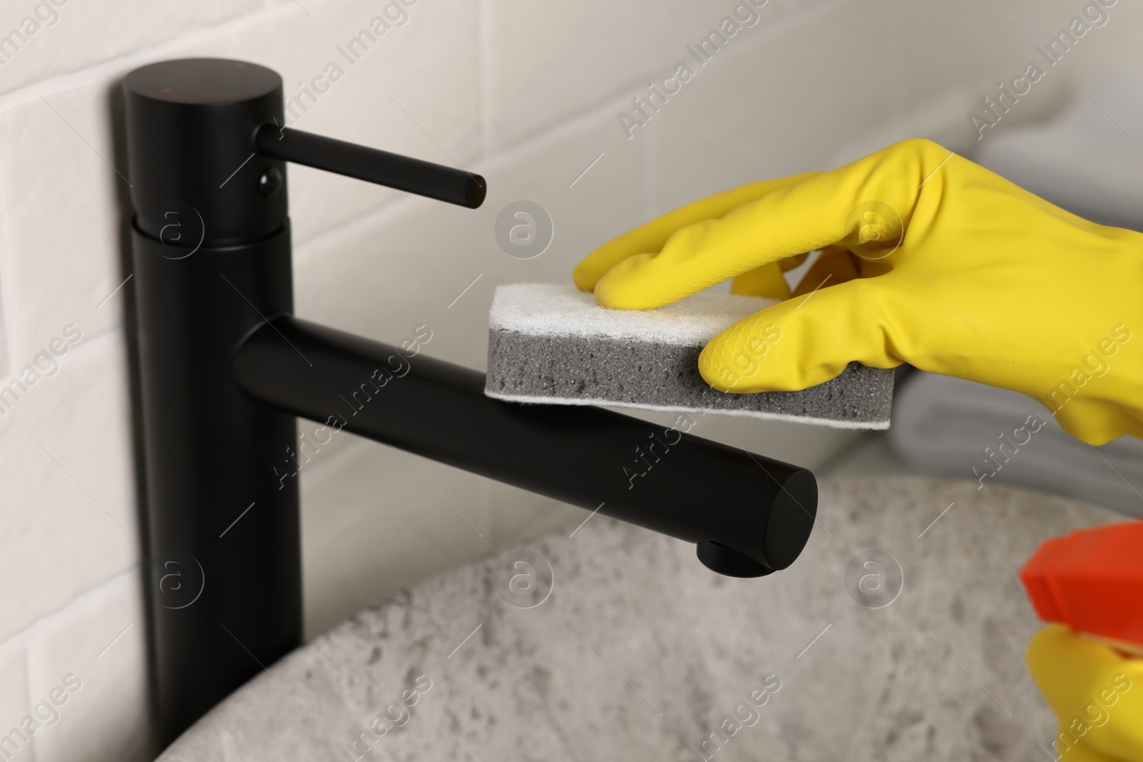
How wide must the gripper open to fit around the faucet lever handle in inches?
0.3 in
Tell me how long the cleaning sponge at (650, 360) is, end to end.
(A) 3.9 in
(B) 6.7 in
A
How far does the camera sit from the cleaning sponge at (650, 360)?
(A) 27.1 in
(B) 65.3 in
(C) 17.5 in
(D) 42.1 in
C
